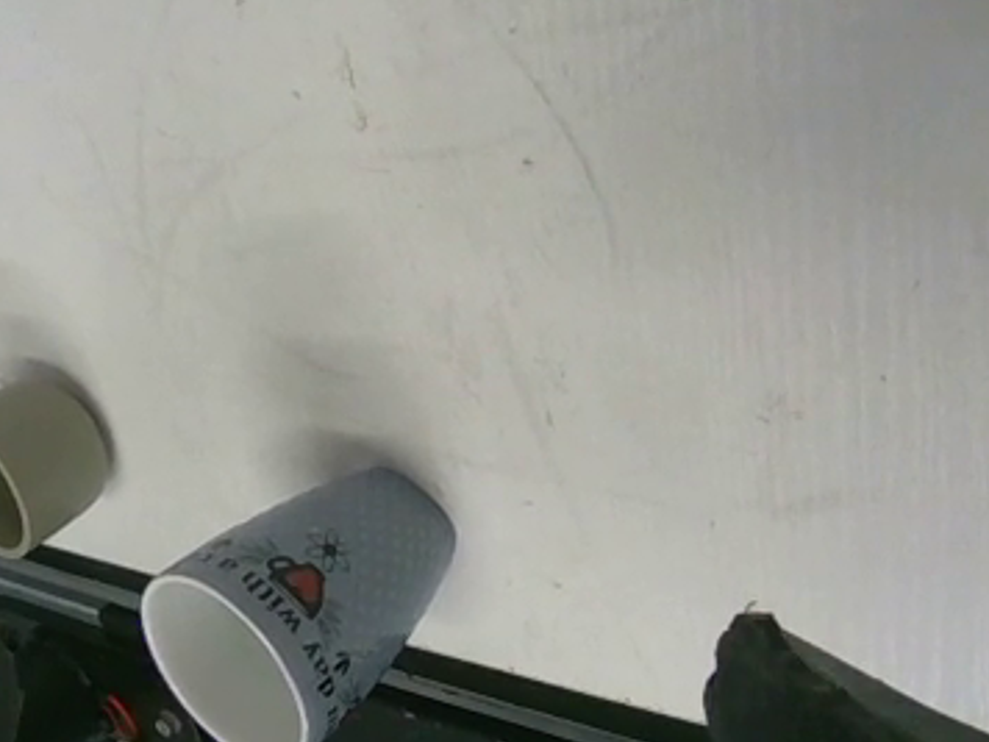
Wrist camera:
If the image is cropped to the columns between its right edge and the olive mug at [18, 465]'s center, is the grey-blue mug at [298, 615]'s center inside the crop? yes
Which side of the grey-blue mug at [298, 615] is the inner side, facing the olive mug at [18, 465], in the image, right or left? left
